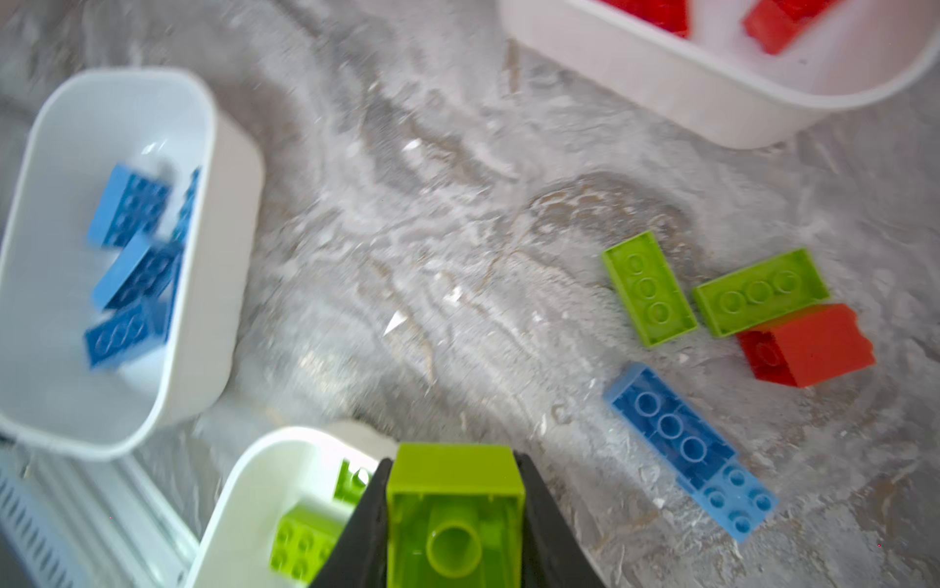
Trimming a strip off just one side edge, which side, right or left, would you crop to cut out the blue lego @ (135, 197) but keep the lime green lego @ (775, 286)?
left
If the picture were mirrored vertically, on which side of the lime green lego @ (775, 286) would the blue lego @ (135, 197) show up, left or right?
left
